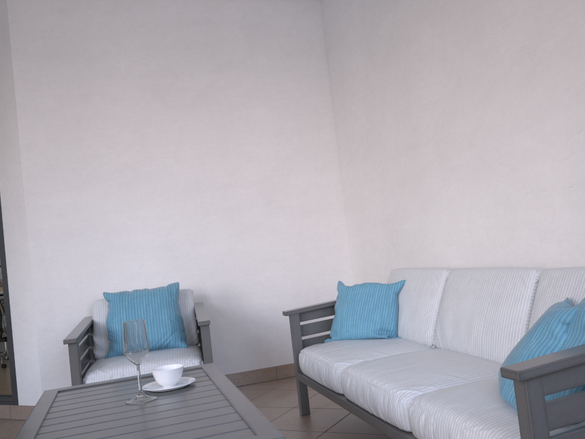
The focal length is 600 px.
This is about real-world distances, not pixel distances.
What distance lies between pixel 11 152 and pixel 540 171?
134 inches

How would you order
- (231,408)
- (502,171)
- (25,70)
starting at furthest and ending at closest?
1. (25,70)
2. (502,171)
3. (231,408)

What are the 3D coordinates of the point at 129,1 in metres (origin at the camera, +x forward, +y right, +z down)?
(4.37, -1.18, -1.59)

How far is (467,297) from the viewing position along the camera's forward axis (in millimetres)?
2662

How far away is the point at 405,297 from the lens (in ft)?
10.6

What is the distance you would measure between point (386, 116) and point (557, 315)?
7.64 ft

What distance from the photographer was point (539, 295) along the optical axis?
2235mm

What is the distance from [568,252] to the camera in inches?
93.9

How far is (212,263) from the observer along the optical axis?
438 cm

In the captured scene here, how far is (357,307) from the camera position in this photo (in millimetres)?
3304

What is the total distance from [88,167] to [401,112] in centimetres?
219

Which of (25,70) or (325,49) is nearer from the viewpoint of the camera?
(25,70)

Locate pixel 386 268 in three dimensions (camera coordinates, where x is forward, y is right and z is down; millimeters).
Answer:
(4045, 640, 334)

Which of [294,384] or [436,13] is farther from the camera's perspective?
[294,384]

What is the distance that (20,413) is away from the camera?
4.11 meters

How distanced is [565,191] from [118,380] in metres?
2.00

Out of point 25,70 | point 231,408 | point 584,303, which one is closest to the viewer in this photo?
point 584,303

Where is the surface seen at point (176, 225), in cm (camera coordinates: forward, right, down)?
(433, -84, 4)

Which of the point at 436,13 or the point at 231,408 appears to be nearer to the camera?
the point at 231,408

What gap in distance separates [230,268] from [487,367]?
2.44 metres

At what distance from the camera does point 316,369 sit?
3032mm

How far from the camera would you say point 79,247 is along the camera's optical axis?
4.14m

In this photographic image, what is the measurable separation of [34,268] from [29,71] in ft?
4.43
